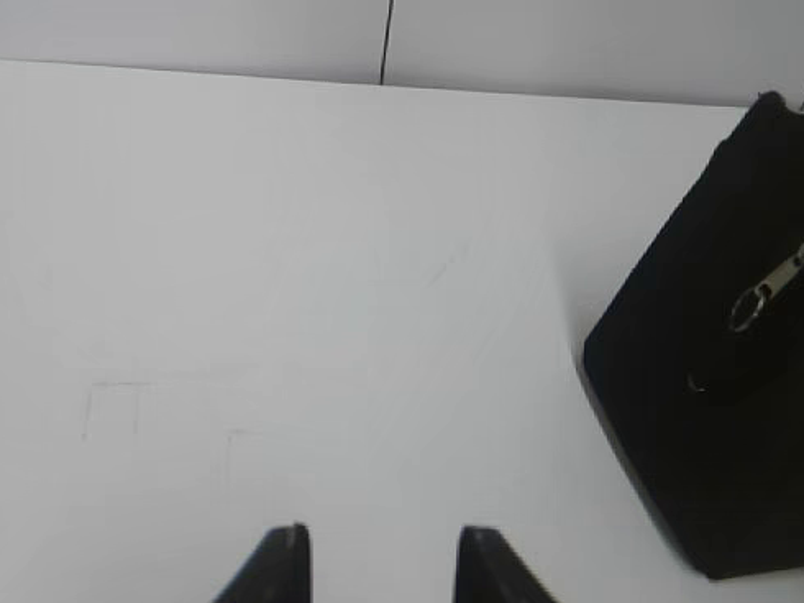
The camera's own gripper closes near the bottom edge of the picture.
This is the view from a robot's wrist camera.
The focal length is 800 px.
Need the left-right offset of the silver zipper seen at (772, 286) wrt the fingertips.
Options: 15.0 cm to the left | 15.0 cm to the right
15.0 cm to the right
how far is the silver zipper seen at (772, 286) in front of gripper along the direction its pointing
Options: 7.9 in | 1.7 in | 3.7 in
7.9 in
